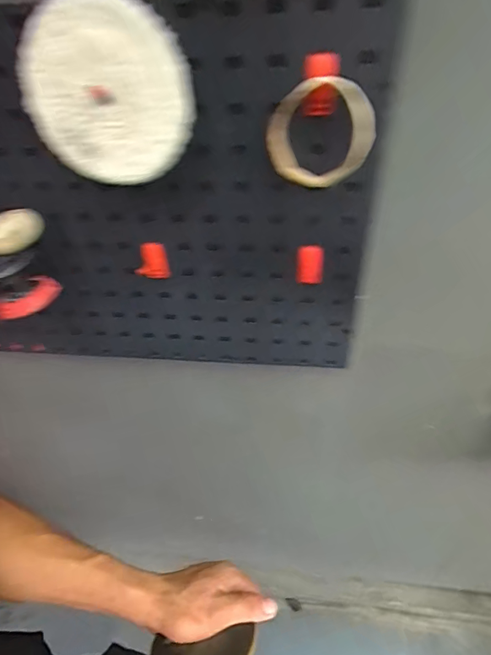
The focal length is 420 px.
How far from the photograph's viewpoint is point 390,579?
44.43 inches

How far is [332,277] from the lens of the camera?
518 mm

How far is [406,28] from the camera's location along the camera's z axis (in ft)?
1.124

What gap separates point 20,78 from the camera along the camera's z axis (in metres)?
0.386

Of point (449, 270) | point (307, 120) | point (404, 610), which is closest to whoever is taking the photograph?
point (307, 120)

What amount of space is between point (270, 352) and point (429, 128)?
346 millimetres

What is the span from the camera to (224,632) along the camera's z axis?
15.29 inches

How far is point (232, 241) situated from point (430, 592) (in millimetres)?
1145

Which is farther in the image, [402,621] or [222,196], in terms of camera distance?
[402,621]

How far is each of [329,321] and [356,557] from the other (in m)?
0.831

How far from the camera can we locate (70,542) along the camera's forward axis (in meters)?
0.409

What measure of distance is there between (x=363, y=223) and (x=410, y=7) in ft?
0.637

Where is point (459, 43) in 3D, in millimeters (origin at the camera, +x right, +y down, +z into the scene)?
(186, -248, 358)

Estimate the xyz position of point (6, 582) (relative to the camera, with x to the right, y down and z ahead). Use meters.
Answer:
(-0.213, 0.227, 0.375)

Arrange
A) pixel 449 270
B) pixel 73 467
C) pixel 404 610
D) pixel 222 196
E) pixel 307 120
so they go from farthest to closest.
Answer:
1. pixel 404 610
2. pixel 73 467
3. pixel 449 270
4. pixel 222 196
5. pixel 307 120

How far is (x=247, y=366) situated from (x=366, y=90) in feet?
1.332

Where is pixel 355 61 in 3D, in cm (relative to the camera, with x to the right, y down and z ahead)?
(9.4, -22.8, 35.3)

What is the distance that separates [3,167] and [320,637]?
1324 millimetres

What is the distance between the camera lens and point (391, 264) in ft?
1.645

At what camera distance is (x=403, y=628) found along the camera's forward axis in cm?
114.2

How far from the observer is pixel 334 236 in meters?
0.472

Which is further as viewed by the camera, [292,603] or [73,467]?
[292,603]

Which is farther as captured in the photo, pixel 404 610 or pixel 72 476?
pixel 404 610
